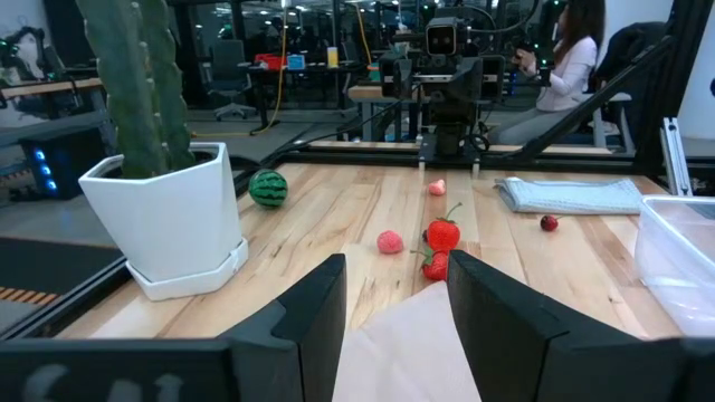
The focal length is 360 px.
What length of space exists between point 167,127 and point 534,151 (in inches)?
25.21

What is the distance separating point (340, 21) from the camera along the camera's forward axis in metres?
3.800

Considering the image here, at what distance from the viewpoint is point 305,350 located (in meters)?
0.060

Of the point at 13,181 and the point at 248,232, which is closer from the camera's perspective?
the point at 248,232

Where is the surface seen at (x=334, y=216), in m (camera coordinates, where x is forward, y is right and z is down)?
(0.559, -0.041, 0.018)

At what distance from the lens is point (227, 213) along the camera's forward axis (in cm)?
39.7

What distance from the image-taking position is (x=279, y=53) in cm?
418.9

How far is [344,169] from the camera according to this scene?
30.15 inches

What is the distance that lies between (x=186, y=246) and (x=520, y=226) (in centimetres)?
43.1

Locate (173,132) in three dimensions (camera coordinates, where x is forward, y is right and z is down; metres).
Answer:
(0.367, -0.192, -0.074)

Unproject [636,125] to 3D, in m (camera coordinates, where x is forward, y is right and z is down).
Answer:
(0.692, 0.532, -0.153)

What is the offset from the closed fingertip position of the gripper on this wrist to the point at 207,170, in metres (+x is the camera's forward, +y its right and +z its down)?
(0.244, -0.162, -0.053)

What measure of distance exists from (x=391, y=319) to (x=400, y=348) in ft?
0.119

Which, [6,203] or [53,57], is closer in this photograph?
[6,203]

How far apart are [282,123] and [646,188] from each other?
13.297ft

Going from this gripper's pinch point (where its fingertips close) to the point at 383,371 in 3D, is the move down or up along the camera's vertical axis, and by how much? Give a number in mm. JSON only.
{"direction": "down", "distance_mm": 117}

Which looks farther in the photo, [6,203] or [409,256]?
[6,203]

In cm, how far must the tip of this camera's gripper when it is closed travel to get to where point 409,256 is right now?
35.0

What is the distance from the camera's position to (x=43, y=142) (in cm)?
254.9

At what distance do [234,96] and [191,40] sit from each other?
77.9 cm

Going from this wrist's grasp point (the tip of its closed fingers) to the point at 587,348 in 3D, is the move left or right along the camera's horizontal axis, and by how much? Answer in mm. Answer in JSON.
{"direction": "right", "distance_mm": 21}

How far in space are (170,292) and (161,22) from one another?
0.883ft

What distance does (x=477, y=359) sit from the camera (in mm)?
84

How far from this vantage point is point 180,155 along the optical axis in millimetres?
374

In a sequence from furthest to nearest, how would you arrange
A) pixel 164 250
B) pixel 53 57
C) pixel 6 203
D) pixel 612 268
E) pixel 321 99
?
pixel 321 99
pixel 53 57
pixel 6 203
pixel 612 268
pixel 164 250

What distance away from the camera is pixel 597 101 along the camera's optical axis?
0.637m

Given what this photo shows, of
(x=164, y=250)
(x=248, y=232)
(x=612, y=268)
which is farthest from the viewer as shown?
(x=248, y=232)
